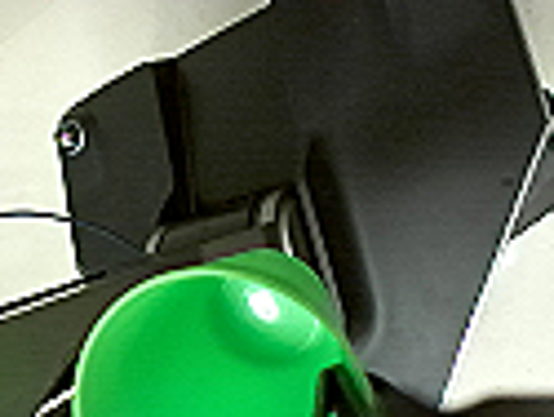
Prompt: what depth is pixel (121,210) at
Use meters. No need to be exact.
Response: It's 0.59 meters away.

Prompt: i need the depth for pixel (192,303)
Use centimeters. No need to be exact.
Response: Somewhere near 18 centimeters.

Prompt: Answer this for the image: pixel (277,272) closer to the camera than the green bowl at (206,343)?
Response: yes

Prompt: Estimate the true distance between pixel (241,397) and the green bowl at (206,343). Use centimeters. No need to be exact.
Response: Estimated: 3 centimeters.

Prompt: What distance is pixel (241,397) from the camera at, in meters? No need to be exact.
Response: The camera is 0.17 meters from pixel (241,397).

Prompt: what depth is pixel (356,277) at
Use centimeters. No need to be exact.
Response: I'd say 41 centimeters.

